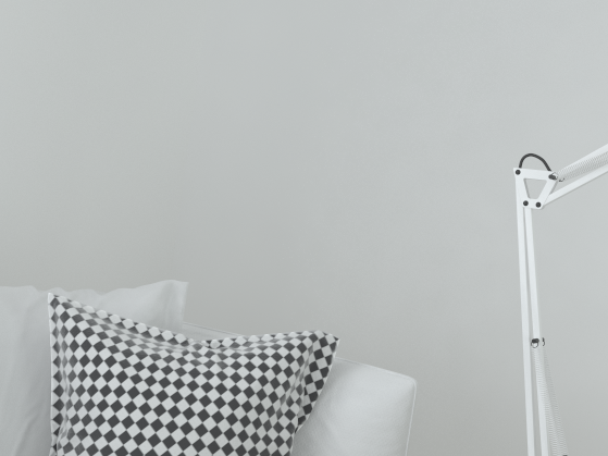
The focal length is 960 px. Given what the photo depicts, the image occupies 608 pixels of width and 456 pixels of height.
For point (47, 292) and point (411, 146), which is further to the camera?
point (411, 146)

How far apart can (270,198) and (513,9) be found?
0.77m

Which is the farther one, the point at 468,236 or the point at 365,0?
the point at 365,0

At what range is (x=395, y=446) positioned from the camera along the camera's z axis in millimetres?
1495

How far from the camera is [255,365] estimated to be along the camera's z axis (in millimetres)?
1473

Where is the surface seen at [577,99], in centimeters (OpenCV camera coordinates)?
(59, -28, 205)

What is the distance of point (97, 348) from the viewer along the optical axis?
1427 mm

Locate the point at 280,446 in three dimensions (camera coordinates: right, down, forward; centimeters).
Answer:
(-4, 33, 146)

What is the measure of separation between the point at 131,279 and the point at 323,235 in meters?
0.52

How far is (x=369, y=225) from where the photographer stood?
2304 millimetres

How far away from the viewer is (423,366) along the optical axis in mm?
2213

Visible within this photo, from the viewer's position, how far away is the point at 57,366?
147 centimetres

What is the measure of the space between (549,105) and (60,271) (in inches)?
46.6

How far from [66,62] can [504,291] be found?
1113 mm

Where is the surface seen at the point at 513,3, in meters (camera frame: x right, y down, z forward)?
(0.47, -0.50, 2.13)

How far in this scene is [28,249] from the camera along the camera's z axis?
219 centimetres

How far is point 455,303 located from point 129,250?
2.77 ft

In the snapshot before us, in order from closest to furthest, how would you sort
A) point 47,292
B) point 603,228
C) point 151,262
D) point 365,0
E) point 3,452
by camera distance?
point 3,452
point 47,292
point 603,228
point 365,0
point 151,262

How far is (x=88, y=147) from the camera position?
2.30 meters

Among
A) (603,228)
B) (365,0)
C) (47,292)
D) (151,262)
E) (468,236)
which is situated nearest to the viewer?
(47,292)

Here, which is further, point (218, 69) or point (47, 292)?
point (218, 69)

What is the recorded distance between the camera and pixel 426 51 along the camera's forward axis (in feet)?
7.35

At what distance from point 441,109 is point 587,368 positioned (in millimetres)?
665
